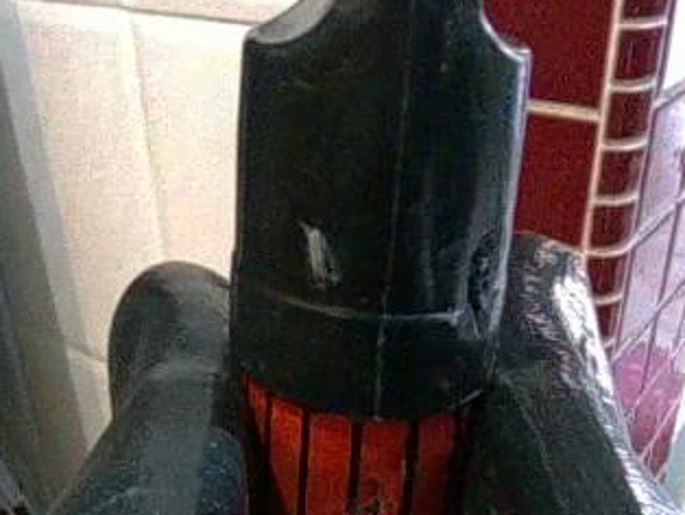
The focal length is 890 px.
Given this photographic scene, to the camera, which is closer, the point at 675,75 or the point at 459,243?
the point at 459,243

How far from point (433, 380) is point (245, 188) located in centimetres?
2.1

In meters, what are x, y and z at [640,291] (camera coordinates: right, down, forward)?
(0.114, 0.014, 0.347)

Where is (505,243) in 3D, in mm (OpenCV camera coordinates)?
(12, -1, 69)

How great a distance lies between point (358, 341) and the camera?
0.067 m

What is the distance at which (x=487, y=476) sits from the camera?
0.072 meters

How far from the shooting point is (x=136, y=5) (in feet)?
1.309

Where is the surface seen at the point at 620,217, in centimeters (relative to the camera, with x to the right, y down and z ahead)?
(9.4, -1.3, 30.8)

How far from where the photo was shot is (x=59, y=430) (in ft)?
2.095

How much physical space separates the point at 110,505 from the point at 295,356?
0.059ft

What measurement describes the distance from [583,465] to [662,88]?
0.255 metres

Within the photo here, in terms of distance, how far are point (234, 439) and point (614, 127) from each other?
0.250 meters

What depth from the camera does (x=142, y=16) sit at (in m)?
0.398

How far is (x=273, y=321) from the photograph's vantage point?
7.0cm

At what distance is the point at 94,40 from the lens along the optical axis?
1.407ft

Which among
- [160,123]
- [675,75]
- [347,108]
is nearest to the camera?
[347,108]

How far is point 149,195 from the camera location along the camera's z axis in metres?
0.452

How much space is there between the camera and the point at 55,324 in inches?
22.75

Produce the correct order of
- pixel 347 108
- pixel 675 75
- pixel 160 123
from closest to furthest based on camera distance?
pixel 347 108, pixel 675 75, pixel 160 123

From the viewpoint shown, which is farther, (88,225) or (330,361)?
(88,225)

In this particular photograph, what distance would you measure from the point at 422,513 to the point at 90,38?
400mm

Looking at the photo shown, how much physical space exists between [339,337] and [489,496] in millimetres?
18

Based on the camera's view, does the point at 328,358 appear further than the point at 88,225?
No
